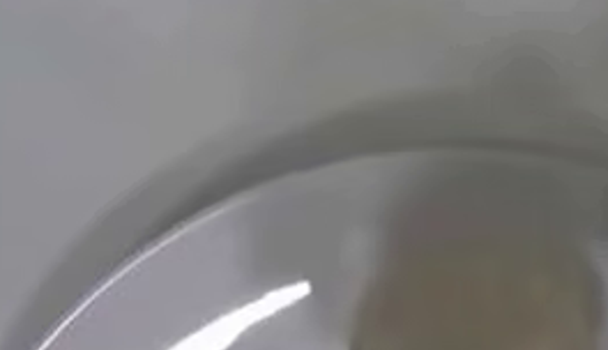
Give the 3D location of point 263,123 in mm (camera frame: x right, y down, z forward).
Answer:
(-12, -17, 258)

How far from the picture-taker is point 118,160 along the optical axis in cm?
26.5

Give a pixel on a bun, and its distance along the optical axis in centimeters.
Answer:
(480, 314), 23.2 centimeters

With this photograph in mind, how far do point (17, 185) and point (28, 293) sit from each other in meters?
0.035

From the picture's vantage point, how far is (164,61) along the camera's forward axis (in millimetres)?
266

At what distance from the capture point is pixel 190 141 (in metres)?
0.262

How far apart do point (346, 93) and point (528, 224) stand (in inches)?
2.96

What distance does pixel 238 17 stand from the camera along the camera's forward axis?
0.264 meters

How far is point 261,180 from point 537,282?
95 mm

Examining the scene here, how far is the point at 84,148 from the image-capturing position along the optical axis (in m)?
0.267

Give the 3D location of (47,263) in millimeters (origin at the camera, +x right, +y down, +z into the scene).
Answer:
(-81, 29, 265)

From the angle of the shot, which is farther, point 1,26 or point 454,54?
point 1,26

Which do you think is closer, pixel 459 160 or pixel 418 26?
pixel 459 160

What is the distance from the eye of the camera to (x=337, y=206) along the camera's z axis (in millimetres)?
227

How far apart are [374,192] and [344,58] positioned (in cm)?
5.4

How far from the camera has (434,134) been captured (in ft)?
0.815

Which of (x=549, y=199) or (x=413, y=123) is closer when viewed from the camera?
(x=549, y=199)

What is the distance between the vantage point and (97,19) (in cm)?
27.2
